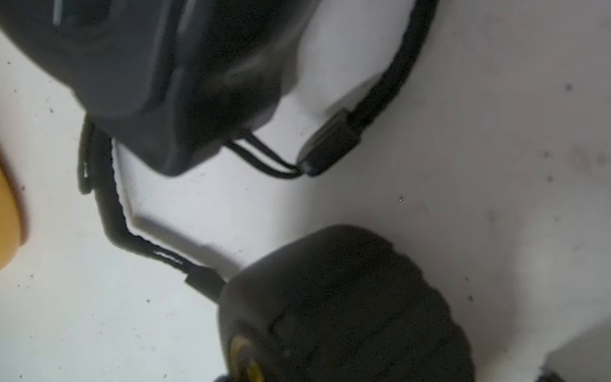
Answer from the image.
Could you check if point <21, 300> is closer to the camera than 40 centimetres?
Yes
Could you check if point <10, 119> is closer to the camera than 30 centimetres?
Yes
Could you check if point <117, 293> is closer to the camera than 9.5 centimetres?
No
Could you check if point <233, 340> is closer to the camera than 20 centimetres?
Yes
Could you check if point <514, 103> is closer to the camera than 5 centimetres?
No
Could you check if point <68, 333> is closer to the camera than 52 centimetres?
Yes
